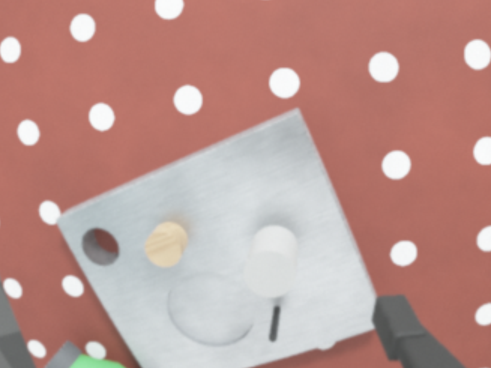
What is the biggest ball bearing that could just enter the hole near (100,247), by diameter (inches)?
1.0 inches
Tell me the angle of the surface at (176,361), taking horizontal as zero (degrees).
0°
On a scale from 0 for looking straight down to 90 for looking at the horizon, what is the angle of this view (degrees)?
19°
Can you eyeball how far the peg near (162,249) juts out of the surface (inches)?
0.6 inches
